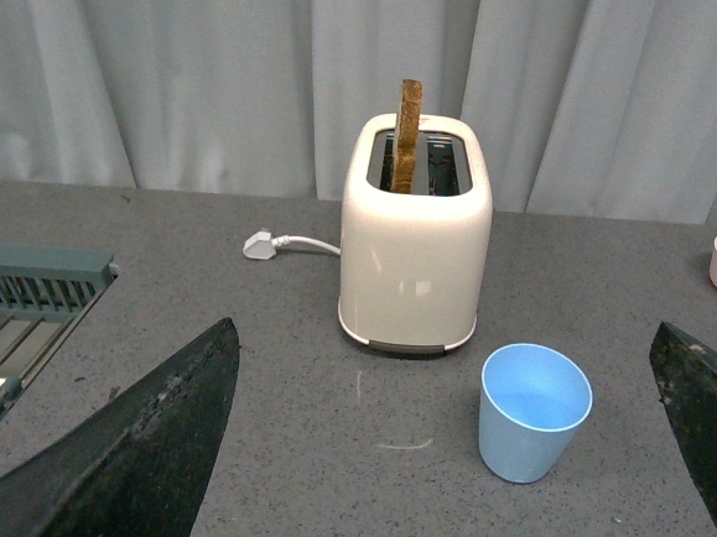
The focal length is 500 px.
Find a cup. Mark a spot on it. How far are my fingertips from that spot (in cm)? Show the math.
Where the fingertips would meet: at (445, 337), depth ≈ 10.2 cm
Cup: at (535, 389), depth ≈ 39.6 cm
Ahead = object depth - fingertip depth = 39.6 - 10.2 = 29.4 cm
Right of the fingertips ≈ 10.2 cm
Down from the fingertips ≈ 9.6 cm
Total distance = √(ahead² + right² + down²) = √(29.4² + 10.2² + 9.6²) = 32.6 cm
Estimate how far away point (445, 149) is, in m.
0.513
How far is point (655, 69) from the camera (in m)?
0.605
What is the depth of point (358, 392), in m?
0.437
